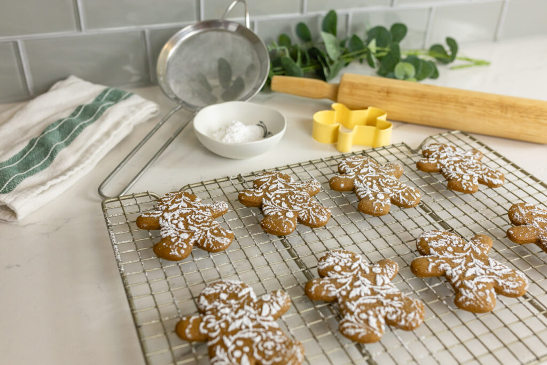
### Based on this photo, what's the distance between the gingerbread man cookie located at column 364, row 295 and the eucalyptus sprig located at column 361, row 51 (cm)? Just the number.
43.5

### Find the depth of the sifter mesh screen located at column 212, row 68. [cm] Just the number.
92.2

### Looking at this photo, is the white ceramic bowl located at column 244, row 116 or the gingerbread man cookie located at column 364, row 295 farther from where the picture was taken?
white ceramic bowl

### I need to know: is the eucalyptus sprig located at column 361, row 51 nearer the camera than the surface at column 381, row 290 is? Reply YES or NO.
NO

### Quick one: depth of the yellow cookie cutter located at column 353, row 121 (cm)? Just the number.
89.0

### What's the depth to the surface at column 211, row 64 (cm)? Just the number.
92.1

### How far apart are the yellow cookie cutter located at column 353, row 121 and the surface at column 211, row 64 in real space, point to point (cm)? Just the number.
18.8

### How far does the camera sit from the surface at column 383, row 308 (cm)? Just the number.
63.6

